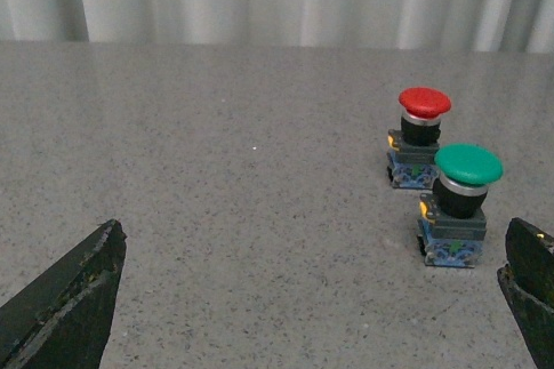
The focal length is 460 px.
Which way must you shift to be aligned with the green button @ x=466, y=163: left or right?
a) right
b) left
a)
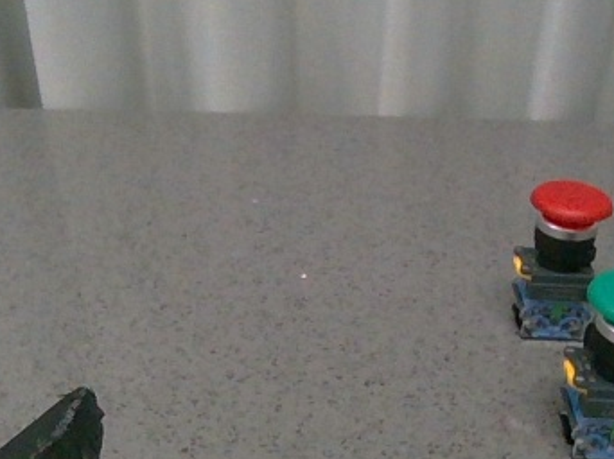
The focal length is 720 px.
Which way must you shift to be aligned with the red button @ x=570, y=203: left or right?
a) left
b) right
b)
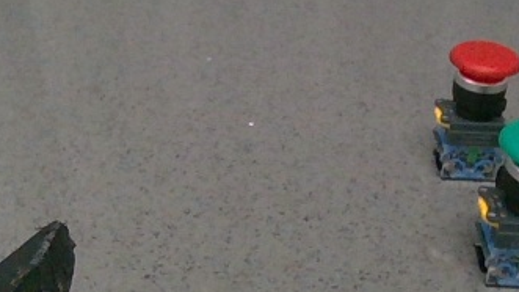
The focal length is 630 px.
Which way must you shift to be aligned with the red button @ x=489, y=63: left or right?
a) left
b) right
b)
